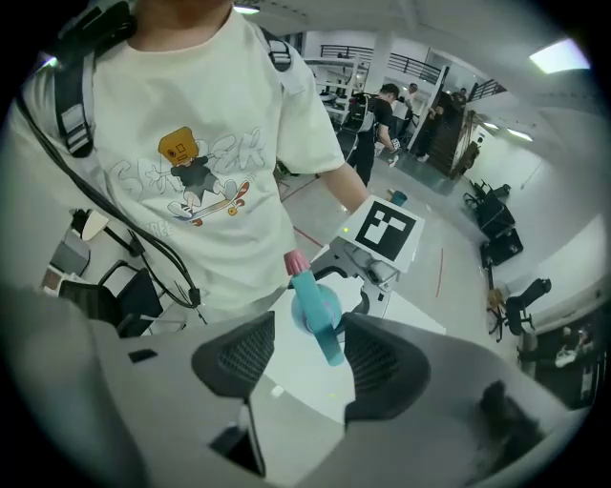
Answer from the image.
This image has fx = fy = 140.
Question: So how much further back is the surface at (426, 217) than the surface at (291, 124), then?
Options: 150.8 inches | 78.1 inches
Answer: 78.1 inches

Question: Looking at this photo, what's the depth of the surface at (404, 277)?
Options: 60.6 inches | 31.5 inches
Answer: 60.6 inches

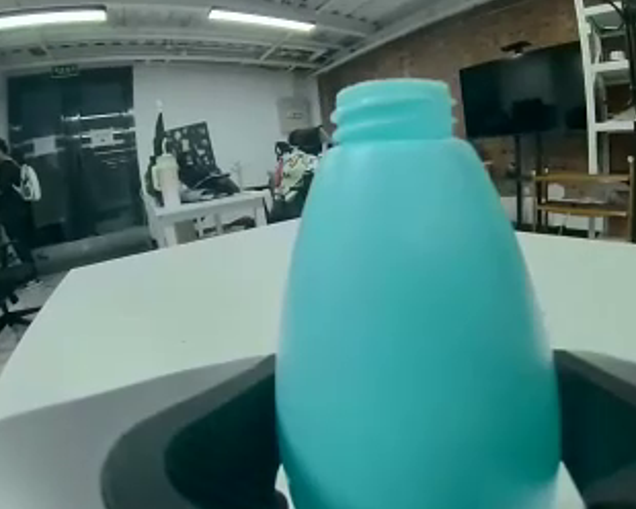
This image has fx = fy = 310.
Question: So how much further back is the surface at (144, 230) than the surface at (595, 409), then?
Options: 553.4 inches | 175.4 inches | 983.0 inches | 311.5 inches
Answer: 175.4 inches

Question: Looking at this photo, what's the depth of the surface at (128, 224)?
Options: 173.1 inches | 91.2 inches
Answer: 173.1 inches

